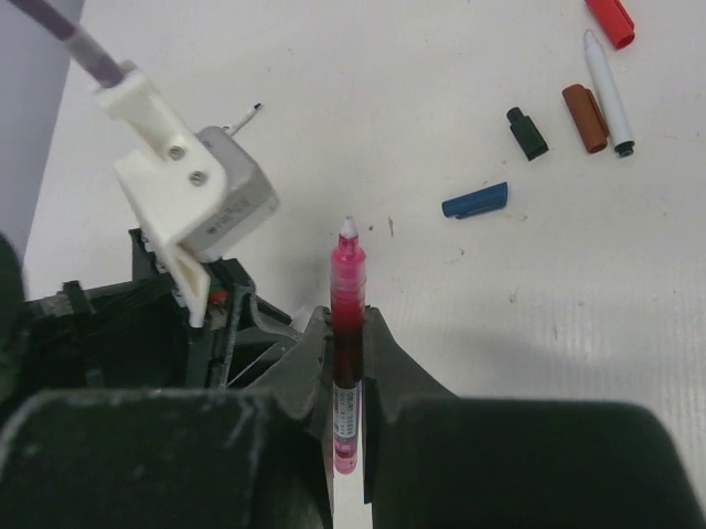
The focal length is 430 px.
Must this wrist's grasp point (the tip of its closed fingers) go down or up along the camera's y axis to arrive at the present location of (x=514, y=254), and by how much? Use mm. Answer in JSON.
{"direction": "up", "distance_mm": 26}

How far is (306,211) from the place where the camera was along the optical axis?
0.35 metres

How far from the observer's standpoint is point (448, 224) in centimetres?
28.3

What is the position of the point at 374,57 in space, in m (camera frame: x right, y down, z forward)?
(0.016, -0.170, 0.345)

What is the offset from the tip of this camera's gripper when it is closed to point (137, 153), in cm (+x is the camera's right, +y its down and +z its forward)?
(-7.8, -5.9, 0.7)

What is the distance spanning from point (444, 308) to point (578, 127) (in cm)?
13.2

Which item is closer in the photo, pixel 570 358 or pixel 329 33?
pixel 570 358

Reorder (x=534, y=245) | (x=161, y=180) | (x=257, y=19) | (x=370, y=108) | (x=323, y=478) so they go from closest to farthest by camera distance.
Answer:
(x=323, y=478), (x=161, y=180), (x=534, y=245), (x=370, y=108), (x=257, y=19)

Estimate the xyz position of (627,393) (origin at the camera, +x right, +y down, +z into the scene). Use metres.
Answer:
(0.137, 0.064, 0.214)

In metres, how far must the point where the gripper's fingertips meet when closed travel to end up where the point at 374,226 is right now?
0.17

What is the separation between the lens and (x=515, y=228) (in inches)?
10.20

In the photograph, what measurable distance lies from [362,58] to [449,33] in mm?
75

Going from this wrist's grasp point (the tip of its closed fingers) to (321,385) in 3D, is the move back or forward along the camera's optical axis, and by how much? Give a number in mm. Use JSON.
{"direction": "back", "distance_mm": 67}

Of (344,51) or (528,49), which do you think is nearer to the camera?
(528,49)

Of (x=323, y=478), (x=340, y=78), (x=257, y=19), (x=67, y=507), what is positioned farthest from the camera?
(x=257, y=19)

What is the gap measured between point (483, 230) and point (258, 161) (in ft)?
0.73

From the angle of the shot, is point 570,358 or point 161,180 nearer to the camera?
point 161,180

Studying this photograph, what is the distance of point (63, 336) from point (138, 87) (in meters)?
0.10

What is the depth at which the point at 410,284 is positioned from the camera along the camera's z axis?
0.949ft

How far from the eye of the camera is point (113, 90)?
140 millimetres

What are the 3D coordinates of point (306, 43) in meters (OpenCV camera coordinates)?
(-0.045, -0.206, 0.393)

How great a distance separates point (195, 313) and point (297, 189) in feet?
0.67

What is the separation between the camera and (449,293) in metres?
0.27

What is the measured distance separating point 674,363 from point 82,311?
272 millimetres

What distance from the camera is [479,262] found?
0.27 metres

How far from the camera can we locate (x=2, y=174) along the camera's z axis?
2.210 feet

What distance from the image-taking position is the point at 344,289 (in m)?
0.12
